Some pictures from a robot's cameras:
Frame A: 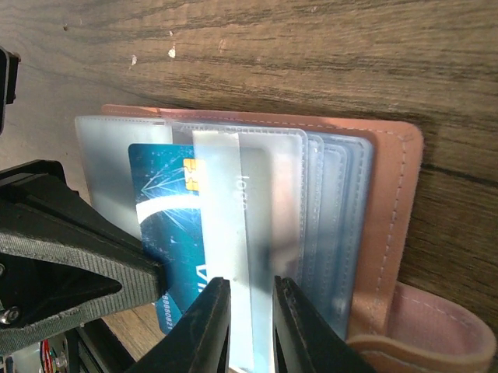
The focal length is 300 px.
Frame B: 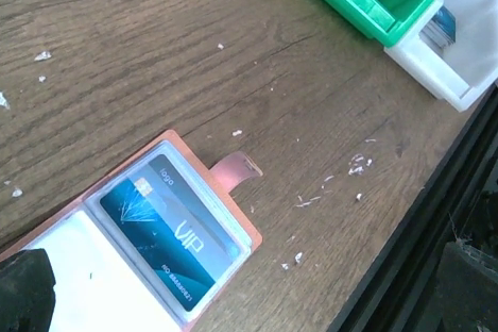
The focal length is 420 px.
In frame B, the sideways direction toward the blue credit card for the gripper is left.
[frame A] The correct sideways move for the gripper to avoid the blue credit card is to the right.
